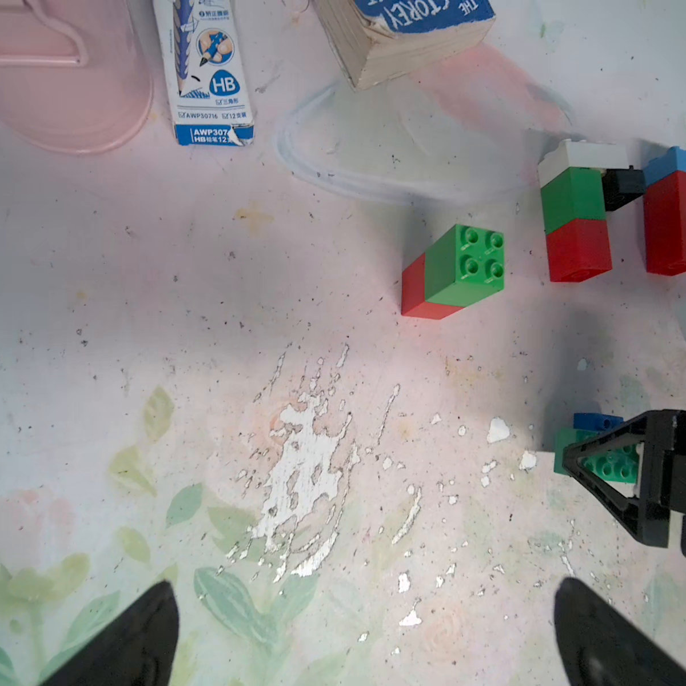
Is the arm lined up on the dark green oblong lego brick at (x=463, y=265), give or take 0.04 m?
no
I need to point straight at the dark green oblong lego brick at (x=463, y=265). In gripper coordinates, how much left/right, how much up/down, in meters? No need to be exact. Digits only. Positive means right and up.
0.05, 0.04
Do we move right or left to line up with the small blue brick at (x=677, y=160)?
right
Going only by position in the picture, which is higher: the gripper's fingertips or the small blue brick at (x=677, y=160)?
the small blue brick at (x=677, y=160)
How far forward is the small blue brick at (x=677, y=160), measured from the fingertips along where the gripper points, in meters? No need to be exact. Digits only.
0.32
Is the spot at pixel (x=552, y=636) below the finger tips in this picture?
yes
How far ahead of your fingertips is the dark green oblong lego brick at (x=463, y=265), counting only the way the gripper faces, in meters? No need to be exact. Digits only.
0.15
